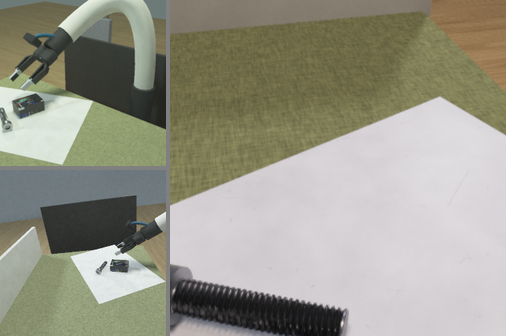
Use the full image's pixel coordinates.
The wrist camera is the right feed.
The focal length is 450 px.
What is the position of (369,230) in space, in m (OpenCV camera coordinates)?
(0.021, 0.042, 0.298)

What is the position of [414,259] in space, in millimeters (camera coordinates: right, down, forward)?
(48, 57, 279)

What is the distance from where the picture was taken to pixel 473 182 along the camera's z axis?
33.6cm

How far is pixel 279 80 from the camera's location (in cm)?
46.2

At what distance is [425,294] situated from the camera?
0.259 meters

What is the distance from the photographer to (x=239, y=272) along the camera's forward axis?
0.893 feet

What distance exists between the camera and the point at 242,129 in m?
0.394

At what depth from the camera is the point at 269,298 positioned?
0.231 meters

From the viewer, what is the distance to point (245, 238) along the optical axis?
0.963 ft

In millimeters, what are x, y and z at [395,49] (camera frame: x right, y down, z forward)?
(65, -133, 517)

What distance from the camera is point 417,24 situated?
1.881ft

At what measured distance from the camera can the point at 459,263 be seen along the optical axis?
0.276 meters
